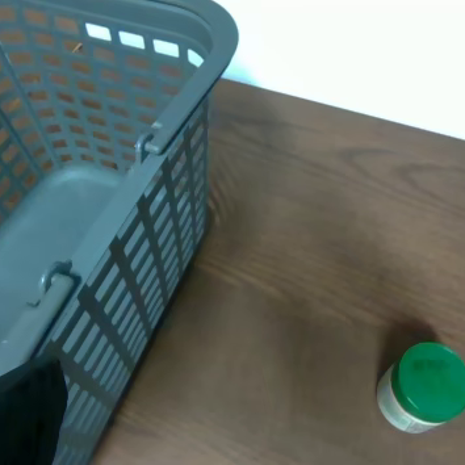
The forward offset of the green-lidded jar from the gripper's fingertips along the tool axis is 20.4 centimeters.
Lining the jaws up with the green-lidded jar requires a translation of 14.0 centimeters to the right and 21.6 centimeters down.
